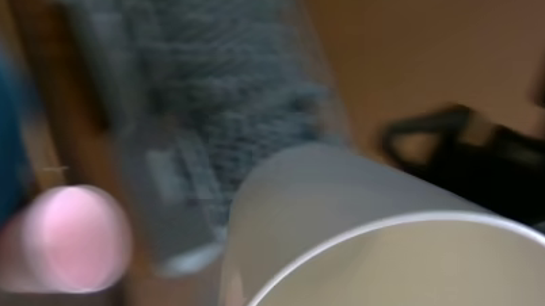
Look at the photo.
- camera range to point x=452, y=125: 12.4 in
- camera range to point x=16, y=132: 12.6 in
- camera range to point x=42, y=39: 16.6 in
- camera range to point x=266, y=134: 28.2 in
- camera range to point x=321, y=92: 35.3 in
